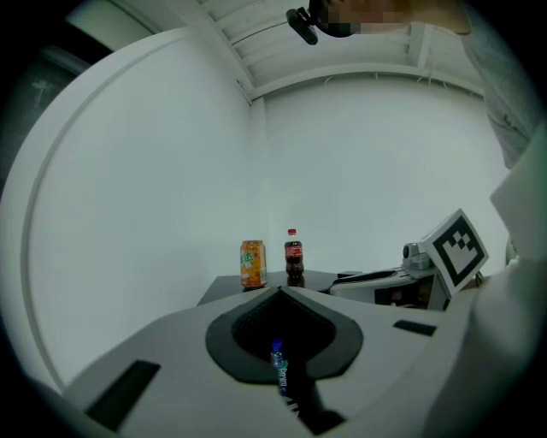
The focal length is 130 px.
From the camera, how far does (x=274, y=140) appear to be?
0.954 m

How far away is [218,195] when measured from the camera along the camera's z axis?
61.4cm

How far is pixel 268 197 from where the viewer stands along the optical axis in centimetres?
84.7

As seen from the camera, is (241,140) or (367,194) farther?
(241,140)

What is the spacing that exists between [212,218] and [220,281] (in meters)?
0.295

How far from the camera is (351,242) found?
66.5 cm

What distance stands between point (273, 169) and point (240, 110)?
2.169 feet

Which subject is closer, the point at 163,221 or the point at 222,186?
the point at 163,221

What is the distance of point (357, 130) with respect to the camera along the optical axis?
0.755 metres

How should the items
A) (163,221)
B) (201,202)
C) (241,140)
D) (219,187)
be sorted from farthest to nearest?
(241,140)
(219,187)
(201,202)
(163,221)

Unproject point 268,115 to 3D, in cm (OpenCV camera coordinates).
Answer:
(-4.6, -101.2, 104.6)

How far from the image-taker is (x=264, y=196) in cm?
83.2

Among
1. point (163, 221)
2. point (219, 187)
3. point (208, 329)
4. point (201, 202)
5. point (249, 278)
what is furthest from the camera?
point (219, 187)

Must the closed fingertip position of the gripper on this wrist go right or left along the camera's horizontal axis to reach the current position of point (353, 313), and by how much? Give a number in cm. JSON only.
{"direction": "right", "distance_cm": 3.6}

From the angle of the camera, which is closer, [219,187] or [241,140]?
[219,187]

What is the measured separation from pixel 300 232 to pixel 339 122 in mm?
916

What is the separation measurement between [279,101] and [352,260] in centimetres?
155.8

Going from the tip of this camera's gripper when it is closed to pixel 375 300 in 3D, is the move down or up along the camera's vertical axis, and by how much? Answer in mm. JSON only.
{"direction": "down", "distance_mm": 35}

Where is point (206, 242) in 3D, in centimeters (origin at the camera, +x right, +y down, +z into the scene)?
(-28.5, 9.8, 50.8)

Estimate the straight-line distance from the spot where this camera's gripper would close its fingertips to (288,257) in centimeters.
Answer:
30.3

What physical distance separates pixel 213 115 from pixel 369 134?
3.547 feet

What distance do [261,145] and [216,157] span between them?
17.77 inches

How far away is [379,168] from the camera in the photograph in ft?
2.197

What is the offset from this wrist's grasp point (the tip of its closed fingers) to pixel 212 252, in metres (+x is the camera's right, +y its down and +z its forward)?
(-0.278, 0.094, 0.419)

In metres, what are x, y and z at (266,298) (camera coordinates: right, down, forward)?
(-0.005, 0.057, 0.084)

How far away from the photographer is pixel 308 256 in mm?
726

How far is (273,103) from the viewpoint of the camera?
1068 mm
